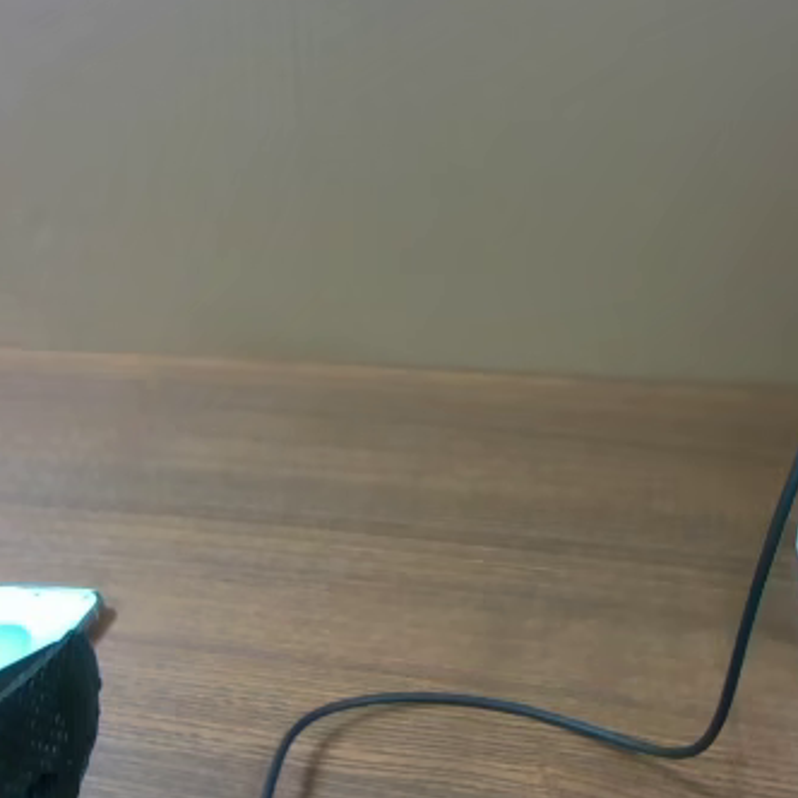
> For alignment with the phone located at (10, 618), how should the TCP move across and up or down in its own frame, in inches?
Left: 8.7 in / down: 6.9 in.
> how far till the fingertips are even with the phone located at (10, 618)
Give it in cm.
About 21.5 cm.
